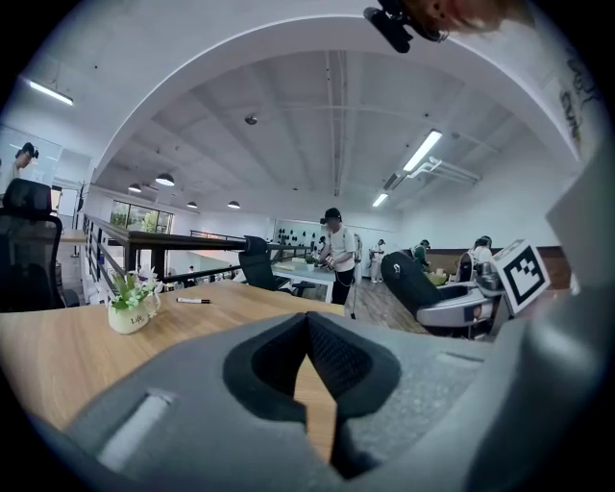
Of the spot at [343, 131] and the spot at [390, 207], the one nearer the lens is the spot at [343, 131].
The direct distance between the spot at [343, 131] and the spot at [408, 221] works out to 4.1 meters.
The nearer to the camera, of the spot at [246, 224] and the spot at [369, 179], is the spot at [369, 179].
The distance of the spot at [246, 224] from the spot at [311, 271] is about 4.9 meters.
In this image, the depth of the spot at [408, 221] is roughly 4.7 meters.
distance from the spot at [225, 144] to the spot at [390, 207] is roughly 6.0 meters
